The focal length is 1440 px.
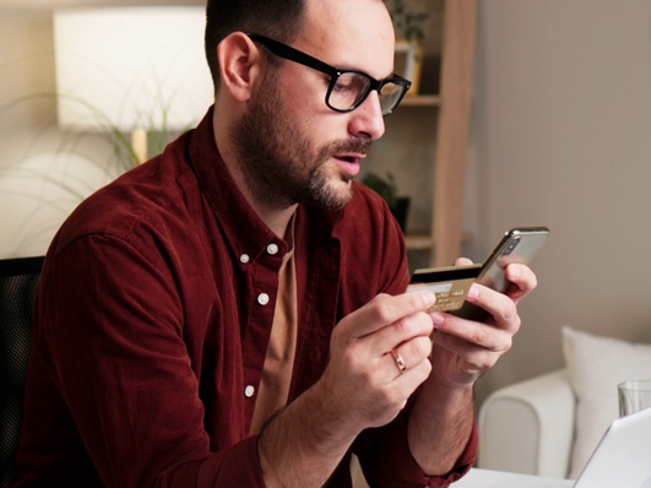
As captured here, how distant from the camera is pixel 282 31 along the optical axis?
1712 mm

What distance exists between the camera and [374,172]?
442cm

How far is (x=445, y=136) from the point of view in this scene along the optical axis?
13.5ft

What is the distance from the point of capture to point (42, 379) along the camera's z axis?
1715 millimetres

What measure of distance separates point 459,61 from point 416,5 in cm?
30

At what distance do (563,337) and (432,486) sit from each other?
2.15 meters

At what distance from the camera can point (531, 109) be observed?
4.12 meters

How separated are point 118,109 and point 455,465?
7.32ft

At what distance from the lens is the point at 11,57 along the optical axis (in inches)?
154

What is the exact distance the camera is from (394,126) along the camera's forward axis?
4.43 m

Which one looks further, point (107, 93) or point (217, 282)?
point (107, 93)

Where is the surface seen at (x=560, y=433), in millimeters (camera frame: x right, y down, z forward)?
(556, 449, 3379)

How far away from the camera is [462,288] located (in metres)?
1.43

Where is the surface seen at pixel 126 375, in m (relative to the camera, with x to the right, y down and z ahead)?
(-0.20, 0.14, 1.52)

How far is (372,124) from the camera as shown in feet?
5.59

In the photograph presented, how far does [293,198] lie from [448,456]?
365 millimetres

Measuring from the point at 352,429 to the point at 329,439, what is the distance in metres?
0.03

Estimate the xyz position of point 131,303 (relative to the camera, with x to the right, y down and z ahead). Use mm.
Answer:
(-202, 63, 1551)

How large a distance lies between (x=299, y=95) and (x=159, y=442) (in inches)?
17.6

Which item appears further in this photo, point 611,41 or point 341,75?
point 611,41

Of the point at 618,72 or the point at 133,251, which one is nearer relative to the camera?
the point at 133,251
